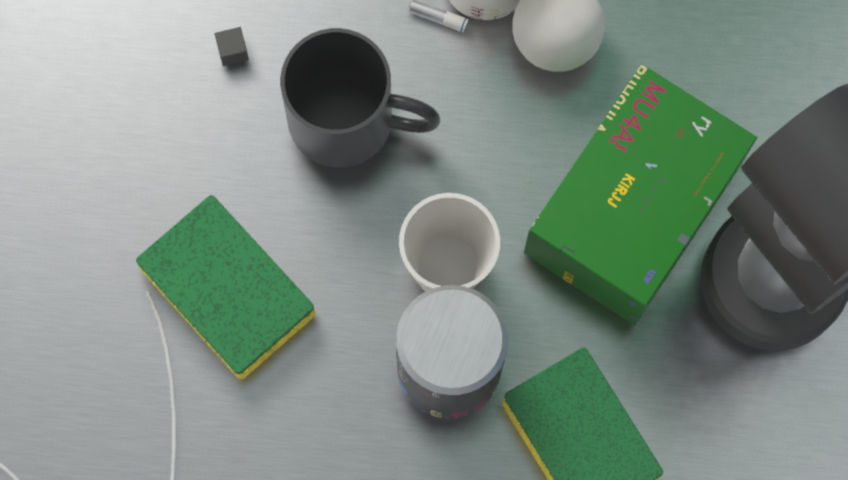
The camera sees the can at (450, 350) at a depth of 1.36 meters.
The camera sees the spot at (483, 9) at a depth of 1.50 meters.
The camera sees the sponge at (226, 286) at a depth of 1.45 meters.
The camera sees the box at (638, 194) at a depth of 1.43 meters.
The camera sees the spot at (671, 195) at a depth of 1.43 meters.
